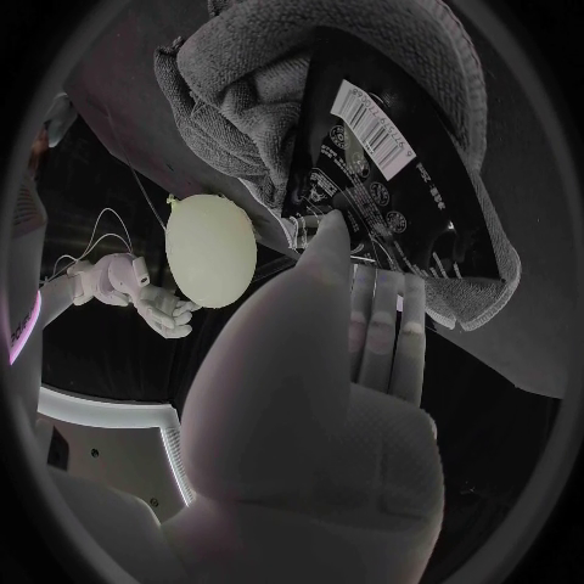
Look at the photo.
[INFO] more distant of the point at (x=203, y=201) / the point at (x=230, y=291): The point at (x=230, y=291)
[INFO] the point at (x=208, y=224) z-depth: 9 in
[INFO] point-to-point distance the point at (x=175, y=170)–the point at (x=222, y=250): 7 in
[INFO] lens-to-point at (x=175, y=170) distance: 9 in
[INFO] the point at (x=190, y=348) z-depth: 47 in
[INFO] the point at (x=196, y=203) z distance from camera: 9 in
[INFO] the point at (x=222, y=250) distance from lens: 9 in
